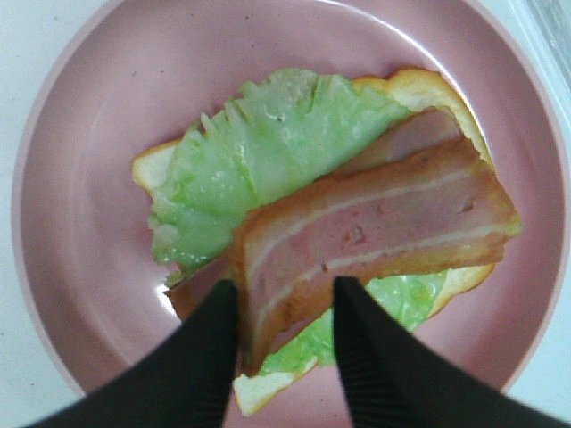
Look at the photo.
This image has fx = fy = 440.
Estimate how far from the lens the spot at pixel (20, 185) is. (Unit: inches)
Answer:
6.1
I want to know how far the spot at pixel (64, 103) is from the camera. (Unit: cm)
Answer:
16.1
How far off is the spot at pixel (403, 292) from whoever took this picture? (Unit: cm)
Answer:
17.2
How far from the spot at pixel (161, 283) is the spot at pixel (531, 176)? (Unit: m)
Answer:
0.160
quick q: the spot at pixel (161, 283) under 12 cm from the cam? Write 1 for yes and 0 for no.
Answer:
0
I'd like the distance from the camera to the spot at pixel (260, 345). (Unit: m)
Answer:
0.116
